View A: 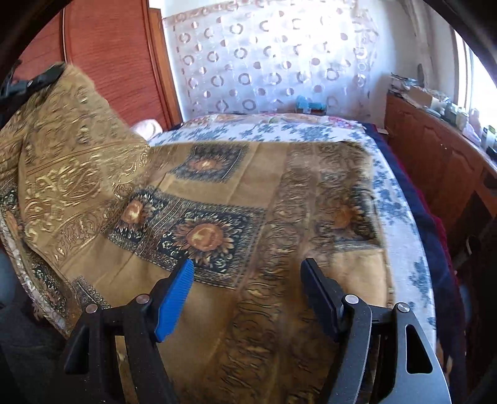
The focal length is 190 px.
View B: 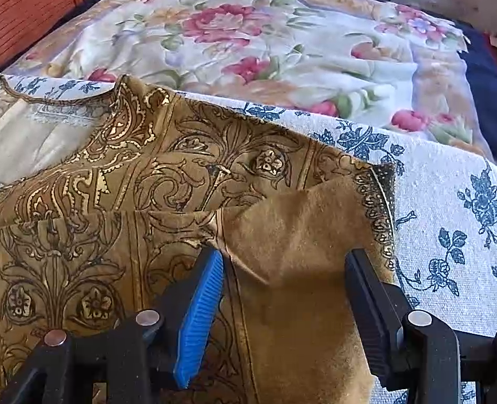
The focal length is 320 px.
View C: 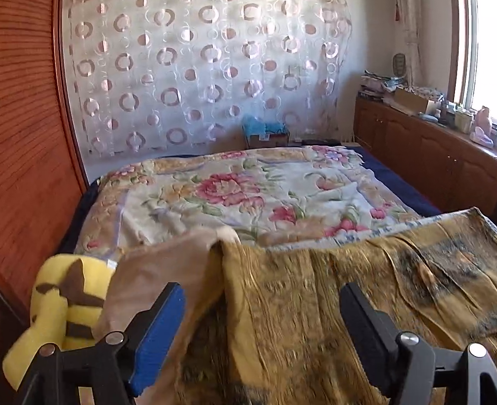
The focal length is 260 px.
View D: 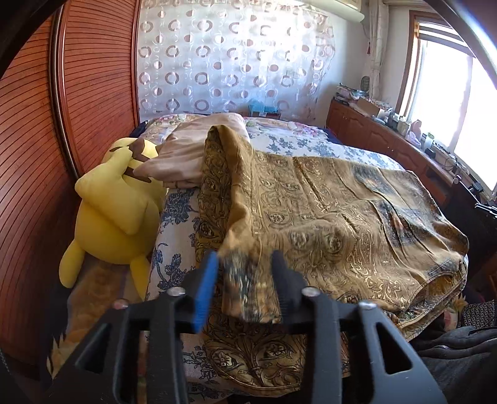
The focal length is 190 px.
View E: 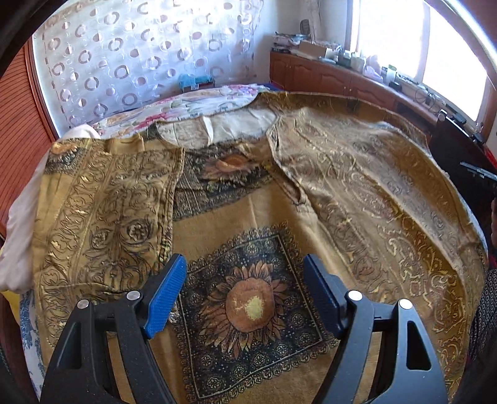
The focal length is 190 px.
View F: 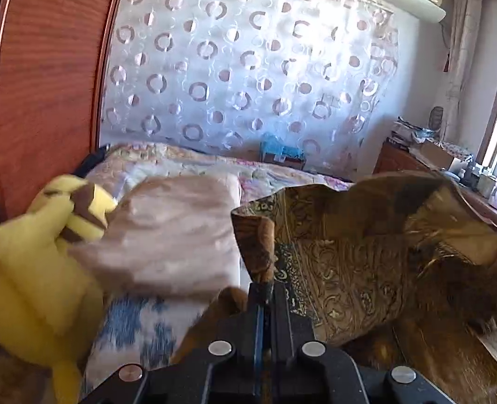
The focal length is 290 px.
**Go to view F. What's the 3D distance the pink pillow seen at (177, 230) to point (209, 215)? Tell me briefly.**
roughly 2.1 inches

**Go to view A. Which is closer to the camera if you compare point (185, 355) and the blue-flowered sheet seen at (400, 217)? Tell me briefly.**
The closer one is point (185, 355).

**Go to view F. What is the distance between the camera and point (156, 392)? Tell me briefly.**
Estimated at 2.3 inches.

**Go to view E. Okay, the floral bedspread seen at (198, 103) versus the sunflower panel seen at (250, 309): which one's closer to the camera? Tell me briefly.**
Closer: the sunflower panel

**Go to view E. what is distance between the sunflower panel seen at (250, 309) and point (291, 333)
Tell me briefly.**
Around 1.2 inches.

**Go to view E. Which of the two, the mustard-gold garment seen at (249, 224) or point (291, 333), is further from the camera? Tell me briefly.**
The mustard-gold garment seen at (249, 224), by depth.

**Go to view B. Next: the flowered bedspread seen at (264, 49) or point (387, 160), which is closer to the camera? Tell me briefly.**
Point (387, 160).

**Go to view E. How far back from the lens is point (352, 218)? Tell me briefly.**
It's roughly 5.8 inches from the lens.

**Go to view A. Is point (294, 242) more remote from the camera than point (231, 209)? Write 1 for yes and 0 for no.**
0

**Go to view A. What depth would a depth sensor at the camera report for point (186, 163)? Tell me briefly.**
Around 10.3 inches.

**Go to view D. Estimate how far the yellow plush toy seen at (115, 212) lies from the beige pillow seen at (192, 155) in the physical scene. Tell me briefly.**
About 7.8 inches.

